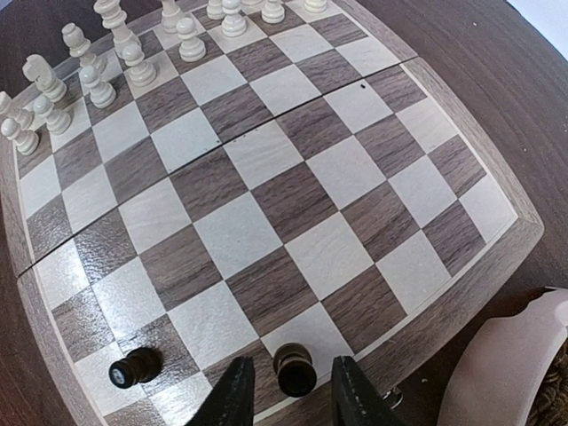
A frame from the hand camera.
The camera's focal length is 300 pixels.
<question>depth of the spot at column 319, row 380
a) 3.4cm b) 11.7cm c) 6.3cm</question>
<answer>b</answer>
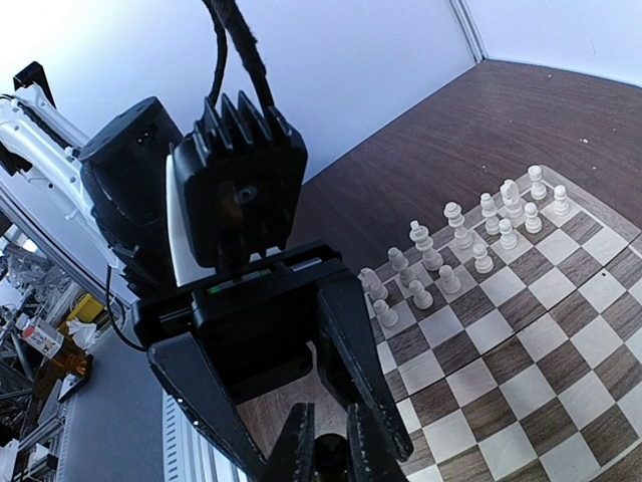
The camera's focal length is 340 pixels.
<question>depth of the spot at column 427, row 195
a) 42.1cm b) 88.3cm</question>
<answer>a</answer>
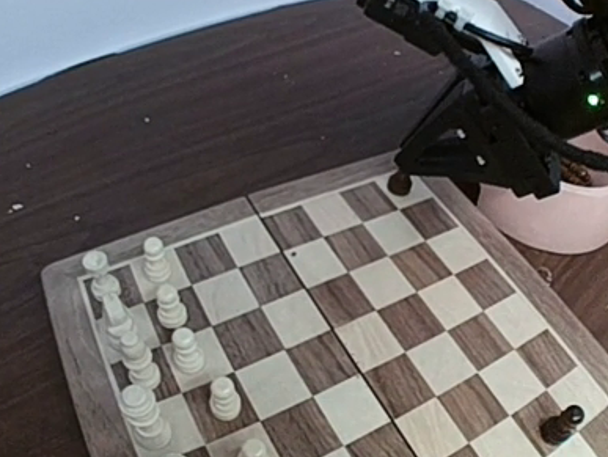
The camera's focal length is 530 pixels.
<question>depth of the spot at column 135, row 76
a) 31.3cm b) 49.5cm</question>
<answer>b</answer>
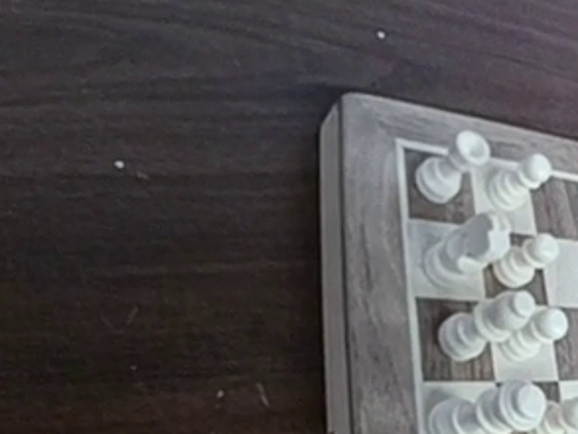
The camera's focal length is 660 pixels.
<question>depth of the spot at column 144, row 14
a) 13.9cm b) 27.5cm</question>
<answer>b</answer>
